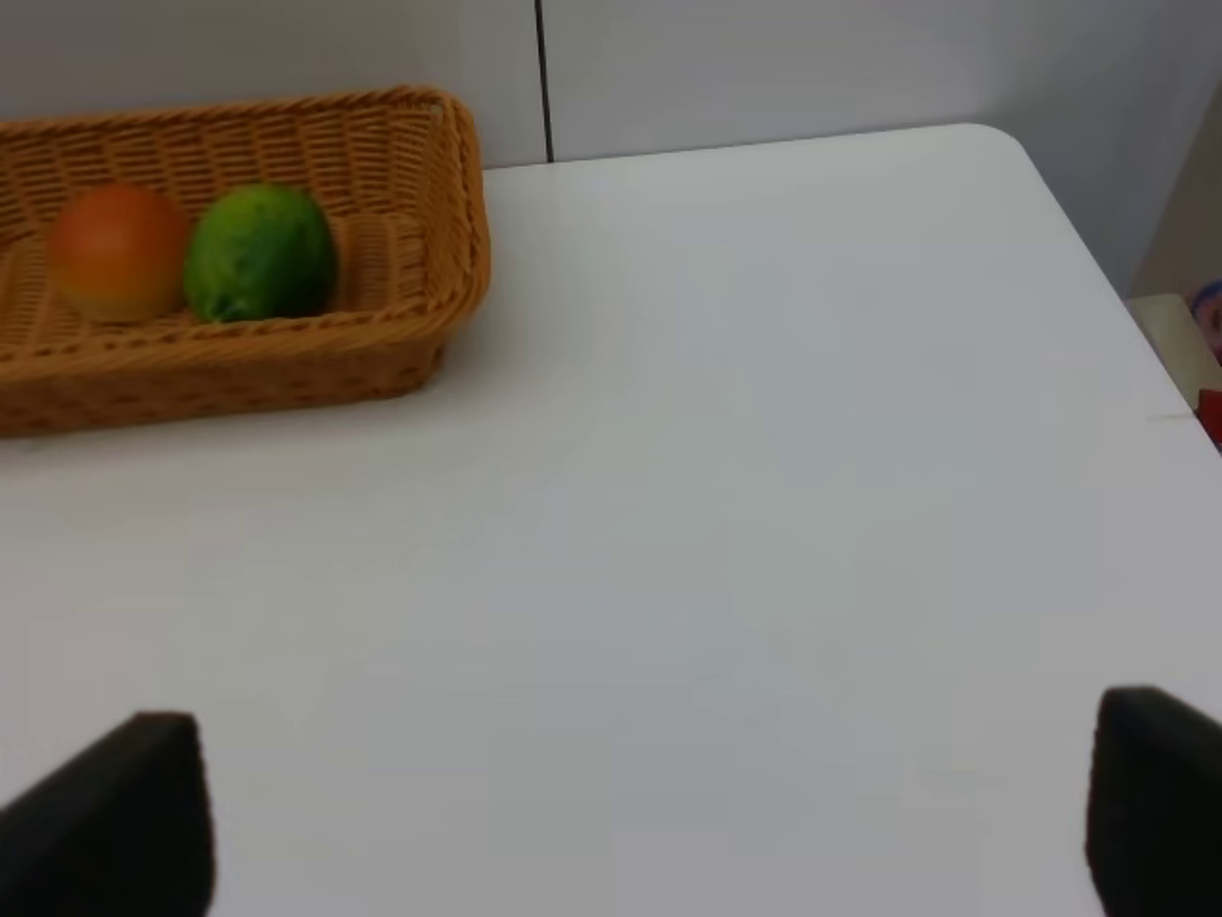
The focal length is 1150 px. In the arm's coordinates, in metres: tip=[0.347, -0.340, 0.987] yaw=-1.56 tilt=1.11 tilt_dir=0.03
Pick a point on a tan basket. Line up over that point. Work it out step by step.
Tan basket: pixel (230, 363)
Going straight down, the gripper lands: below the image
Gap right in the image ≈ -0.163 m
Gap up in the image ≈ 0.282 m
Image right, in the arm's axes = (cos(yaw), sin(yaw)) = (cos(-1.56), sin(-1.56)) = (0.011, -1.000)
Image up, in the arm's axes = (-sin(yaw), cos(yaw)) = (1.000, 0.011)
Move = gap right × image right + gap up × image up = -0.163 × (0.011, -1.000) + 0.282 × (1.000, 0.011) = (0.280, 0.166) m
Goal = tip + move = (0.347, -0.340) + (0.280, 0.166) = (0.627, -0.174) m
Distance to move = √(0.280² + 0.166²) = 0.326 m
Lined up already (within 0.02 m)? 0.326 ≥ 0.02, so no
